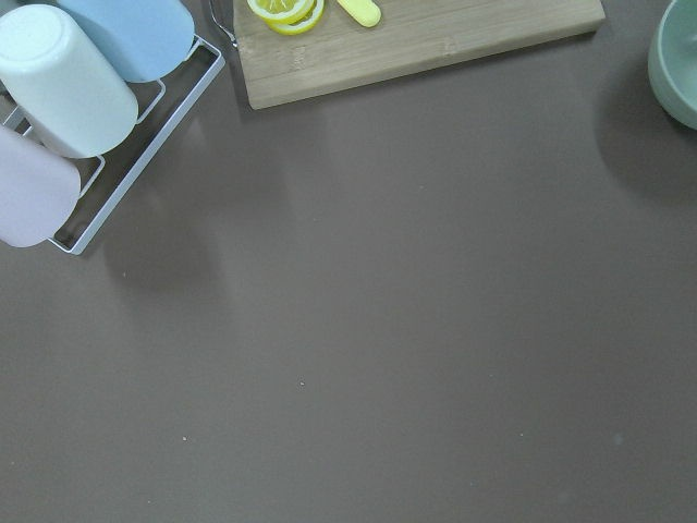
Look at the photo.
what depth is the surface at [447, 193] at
Roughly 17.6 inches.
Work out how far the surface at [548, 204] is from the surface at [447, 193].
Roughly 3.5 inches.
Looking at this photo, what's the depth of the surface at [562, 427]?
Roughly 16.5 inches.
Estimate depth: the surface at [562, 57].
Roughly 18.2 inches.
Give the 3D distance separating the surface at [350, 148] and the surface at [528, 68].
Roughly 7.0 inches.
